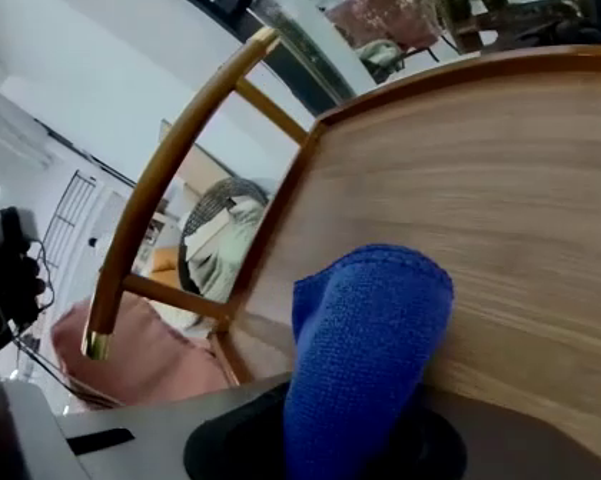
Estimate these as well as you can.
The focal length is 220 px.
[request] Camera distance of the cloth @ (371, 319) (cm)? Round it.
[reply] roughly 5 cm
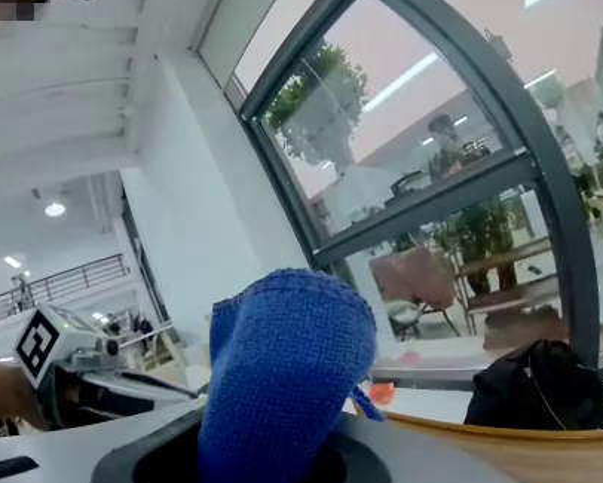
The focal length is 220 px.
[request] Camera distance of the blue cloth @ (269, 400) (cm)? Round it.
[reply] roughly 5 cm
